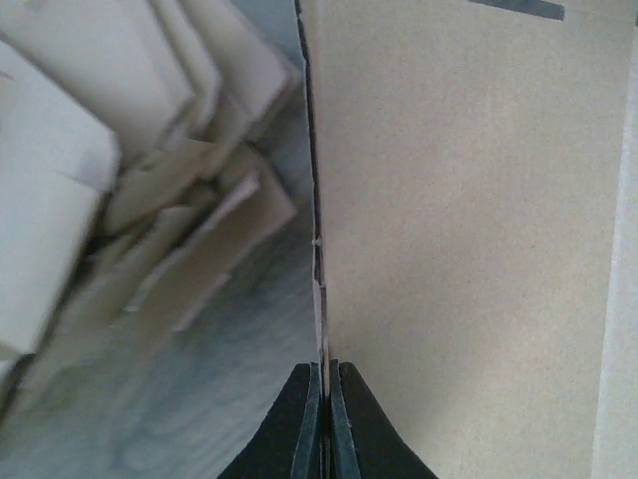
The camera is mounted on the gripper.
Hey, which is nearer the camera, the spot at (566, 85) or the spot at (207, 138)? Going with the spot at (566, 85).
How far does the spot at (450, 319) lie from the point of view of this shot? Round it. About 18 centimeters from the camera.
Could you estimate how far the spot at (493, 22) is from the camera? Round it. About 18 centimeters from the camera.
